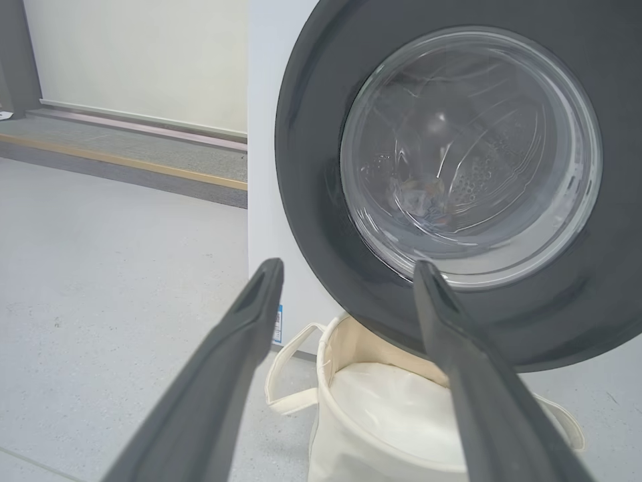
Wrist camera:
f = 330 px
Given the spot at pixel 257,453 and the spot at pixel 497,216, the farther one from the lens is the spot at pixel 257,453.
Given the spot at pixel 132,410 and the spot at pixel 366,457, the farther one from the lens is the spot at pixel 132,410.
Given the spot at pixel 268,206 and the spot at pixel 346,434, the farther one from the lens is the spot at pixel 268,206.
The picture puts the spot at pixel 377,389 at a depth of 53.7 centimeters.
